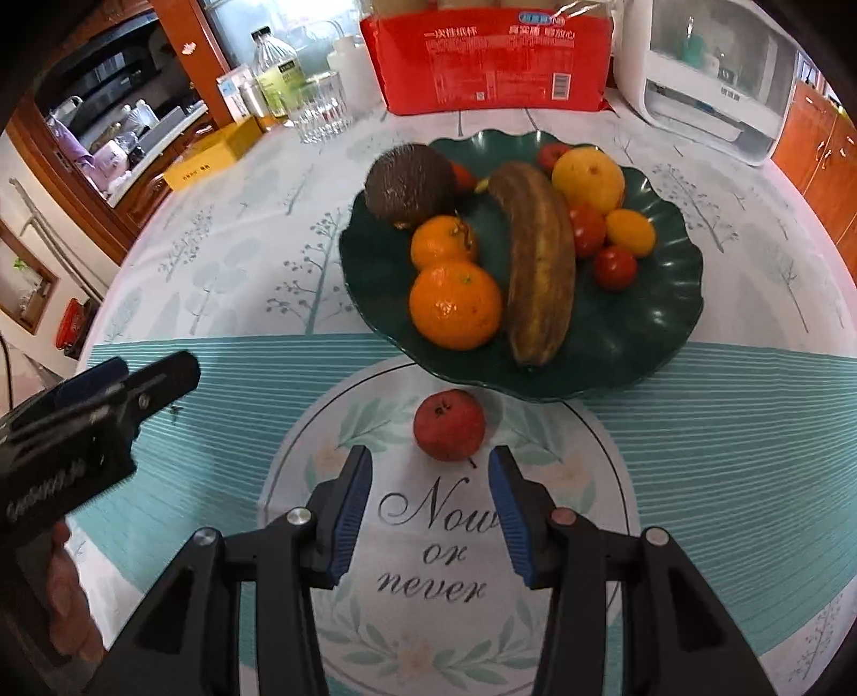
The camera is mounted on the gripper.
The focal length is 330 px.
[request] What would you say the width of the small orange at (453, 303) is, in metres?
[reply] 0.045m
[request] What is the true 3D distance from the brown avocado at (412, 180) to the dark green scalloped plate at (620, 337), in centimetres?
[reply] 14.8cm
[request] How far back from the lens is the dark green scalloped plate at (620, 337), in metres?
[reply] 0.158m
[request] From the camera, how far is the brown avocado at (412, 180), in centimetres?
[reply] 16.7cm
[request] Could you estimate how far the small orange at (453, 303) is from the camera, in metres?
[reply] 0.146m
